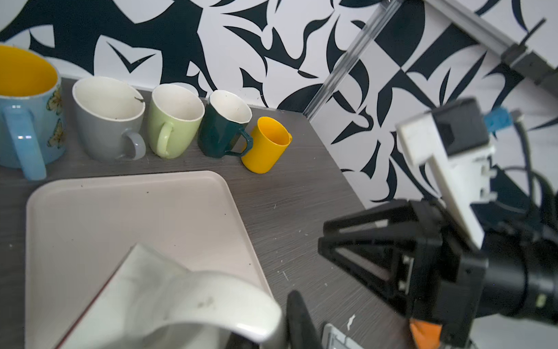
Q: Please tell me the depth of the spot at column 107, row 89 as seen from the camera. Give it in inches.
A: 12.4 inches
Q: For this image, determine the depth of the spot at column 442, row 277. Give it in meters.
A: 0.150 meters
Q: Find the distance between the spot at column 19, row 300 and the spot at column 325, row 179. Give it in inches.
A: 24.8 inches
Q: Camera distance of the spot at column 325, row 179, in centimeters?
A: 69.4 centimeters
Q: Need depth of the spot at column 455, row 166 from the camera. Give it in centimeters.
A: 16.2 centimeters
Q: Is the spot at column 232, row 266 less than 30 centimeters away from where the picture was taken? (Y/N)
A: N
